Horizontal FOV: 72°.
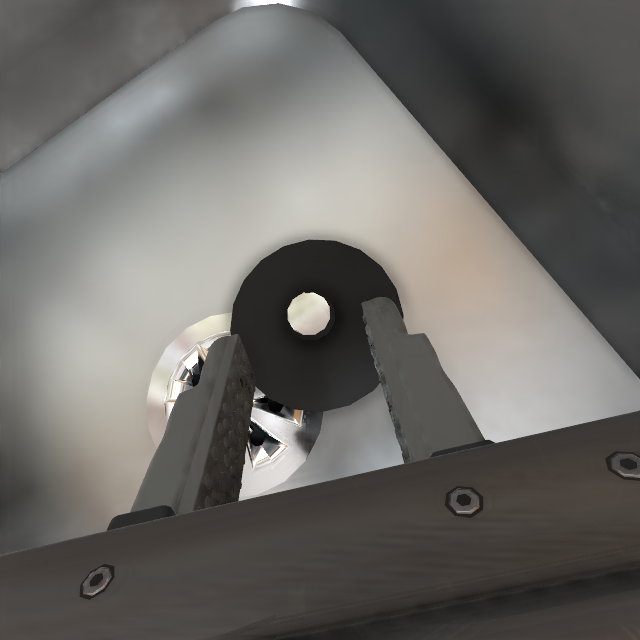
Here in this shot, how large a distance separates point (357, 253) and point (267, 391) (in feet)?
0.25

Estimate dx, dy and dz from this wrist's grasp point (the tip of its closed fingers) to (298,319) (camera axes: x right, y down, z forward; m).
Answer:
(-0.004, -0.008, 0.027)

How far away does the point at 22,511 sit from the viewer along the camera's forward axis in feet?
0.68

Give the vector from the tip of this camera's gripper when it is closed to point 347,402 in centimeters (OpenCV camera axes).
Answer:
(1.7, 2.9, 4.2)

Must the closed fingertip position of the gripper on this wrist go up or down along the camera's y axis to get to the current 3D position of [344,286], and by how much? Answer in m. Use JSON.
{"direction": "up", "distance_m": 0.023}

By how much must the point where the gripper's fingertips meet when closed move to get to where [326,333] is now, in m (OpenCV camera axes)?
(0.007, -0.002, 0.030)

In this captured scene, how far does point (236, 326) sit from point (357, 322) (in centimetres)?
5.7

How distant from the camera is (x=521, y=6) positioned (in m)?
0.14

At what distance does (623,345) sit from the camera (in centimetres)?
18.1

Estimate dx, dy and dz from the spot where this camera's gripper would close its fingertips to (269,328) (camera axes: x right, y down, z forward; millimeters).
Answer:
(-18, -4, 47)

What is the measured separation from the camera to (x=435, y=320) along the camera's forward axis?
20.0 cm

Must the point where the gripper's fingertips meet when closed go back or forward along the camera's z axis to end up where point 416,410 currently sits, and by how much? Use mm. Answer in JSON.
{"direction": "back", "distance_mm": 61}

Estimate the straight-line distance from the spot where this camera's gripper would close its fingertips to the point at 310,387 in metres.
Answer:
0.05

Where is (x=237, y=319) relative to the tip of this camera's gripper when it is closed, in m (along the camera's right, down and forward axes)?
(-0.034, -0.008, 0.053)

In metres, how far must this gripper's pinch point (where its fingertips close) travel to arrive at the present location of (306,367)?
0.04

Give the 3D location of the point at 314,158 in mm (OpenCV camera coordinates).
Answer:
(-3, -81, 219)

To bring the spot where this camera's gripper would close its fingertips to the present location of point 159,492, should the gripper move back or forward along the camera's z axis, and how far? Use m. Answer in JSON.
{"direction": "back", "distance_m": 0.063}

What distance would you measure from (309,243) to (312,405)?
0.08m

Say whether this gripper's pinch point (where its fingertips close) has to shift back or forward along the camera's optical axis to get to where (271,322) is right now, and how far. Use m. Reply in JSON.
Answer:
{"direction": "forward", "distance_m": 0.047}

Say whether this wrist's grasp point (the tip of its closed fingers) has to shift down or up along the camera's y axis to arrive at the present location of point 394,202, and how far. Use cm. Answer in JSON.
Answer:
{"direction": "up", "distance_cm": 6.4}
